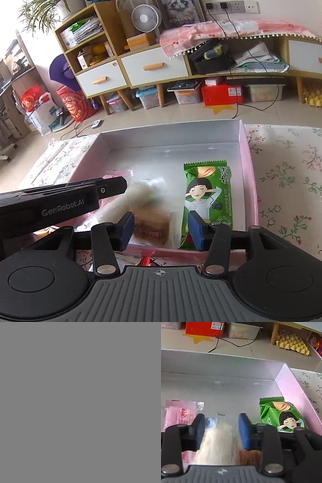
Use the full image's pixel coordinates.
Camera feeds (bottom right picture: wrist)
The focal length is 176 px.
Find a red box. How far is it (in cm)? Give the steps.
Location: (204, 325)
Opposite edges: (186, 323), (224, 328)
Size in the image = √((224 - 186)² + (328 - 323)²) = 38 px
Real size ≈ 23.1 cm
Distance from the camera = focal length · real size / size in the image = 176 · 23.1 / 38 = 107.0 cm
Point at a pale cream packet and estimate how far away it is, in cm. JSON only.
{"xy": [217, 446], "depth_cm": 16.5}
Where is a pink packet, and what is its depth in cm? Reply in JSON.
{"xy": [178, 416], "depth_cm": 19.3}
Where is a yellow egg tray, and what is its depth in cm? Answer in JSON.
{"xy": [292, 343], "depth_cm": 123.0}
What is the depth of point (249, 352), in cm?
103.7
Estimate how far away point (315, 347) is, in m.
1.33
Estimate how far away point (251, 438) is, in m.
0.10
